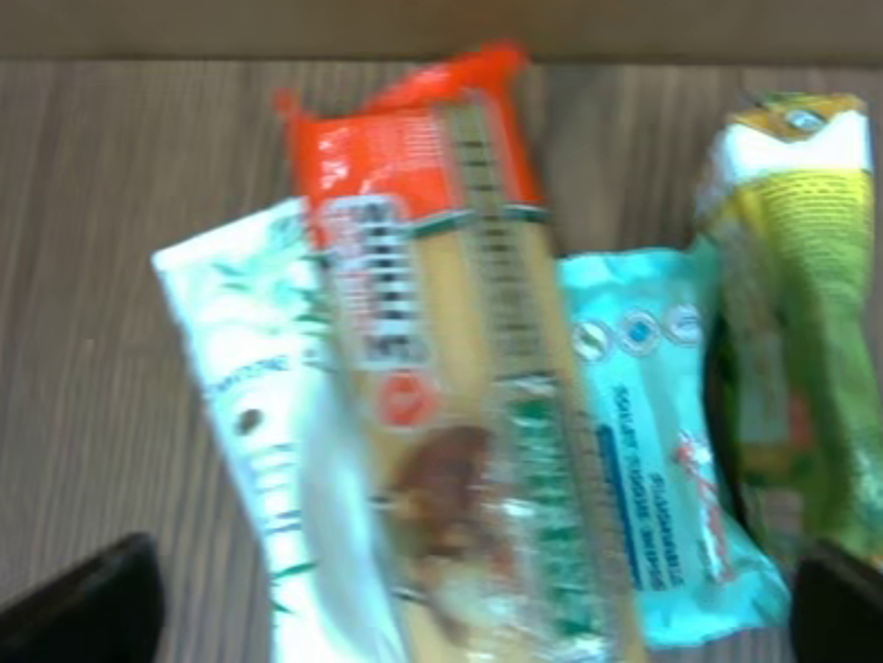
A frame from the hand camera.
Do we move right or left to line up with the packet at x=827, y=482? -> Right.
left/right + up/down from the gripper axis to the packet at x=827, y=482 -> Right by 92 millimeters, down by 49 millimeters.
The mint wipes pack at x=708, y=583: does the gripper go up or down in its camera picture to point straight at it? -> Down.
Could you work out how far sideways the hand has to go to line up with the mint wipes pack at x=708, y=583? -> Right by 74 millimeters.
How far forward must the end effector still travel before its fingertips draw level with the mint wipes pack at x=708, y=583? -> Roughly 102 millimeters.
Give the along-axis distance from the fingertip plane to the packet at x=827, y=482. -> Roughly 83 millimeters.
